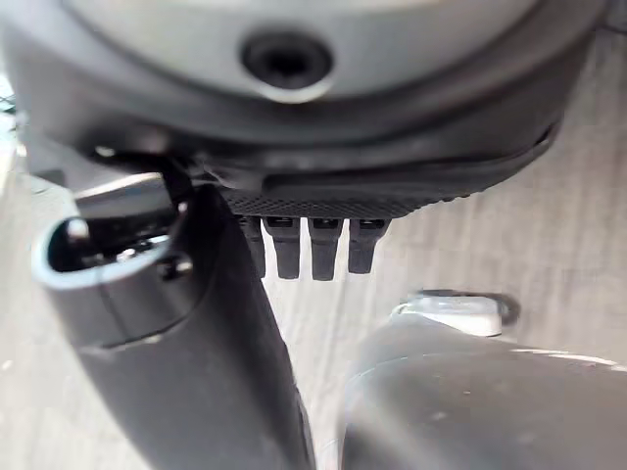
<question>What's the camera's distance to pixel (x=566, y=325)?
1: 41.1 inches
2: 20.4 inches</question>
<answer>2: 20.4 inches</answer>
<question>What's the camera's distance to pixel (x=47, y=260)?
1: 0.9 inches
2: 8.2 inches
3: 1.9 inches
4: 3.9 inches</question>
<answer>3: 1.9 inches</answer>
<question>What's the camera's distance to pixel (x=602, y=184)?
1: 7.7 inches
2: 20.1 inches
3: 32.4 inches
4: 12.4 inches</question>
<answer>2: 20.1 inches</answer>
